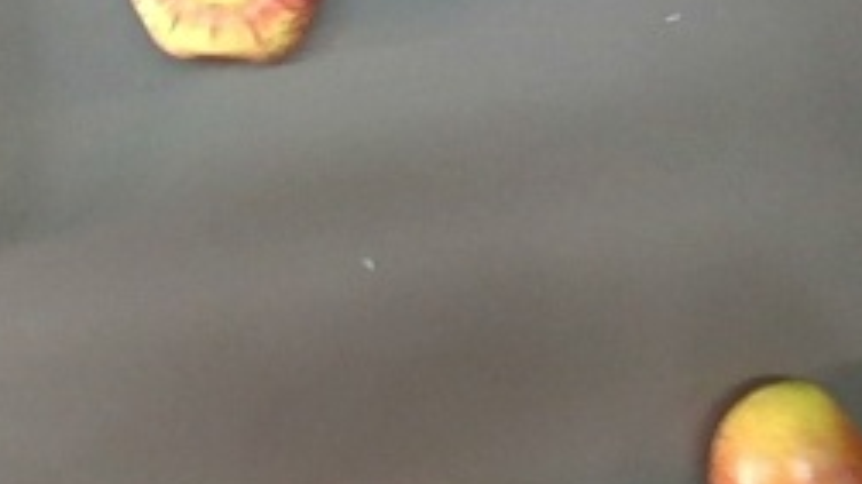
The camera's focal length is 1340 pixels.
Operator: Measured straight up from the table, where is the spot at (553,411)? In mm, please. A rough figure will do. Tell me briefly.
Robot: The spot at (553,411) is 0mm above the table.
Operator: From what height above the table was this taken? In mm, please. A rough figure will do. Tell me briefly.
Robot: The lens's height over the table is 499mm.
